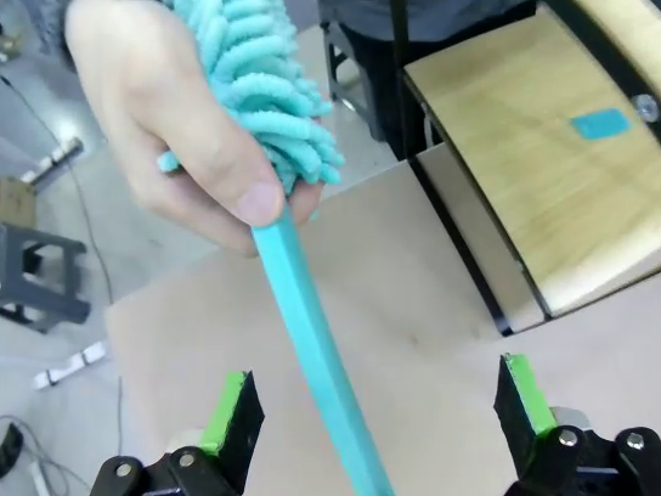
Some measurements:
sensor-to-fluffy teal duster at pixel (244,41) distance (centimeters) ... 14
depth at the spot at (134,91) (centimeters) ... 13
larger camera distance the spot at (158,473) or the spot at (492,107) ... spot at (492,107)
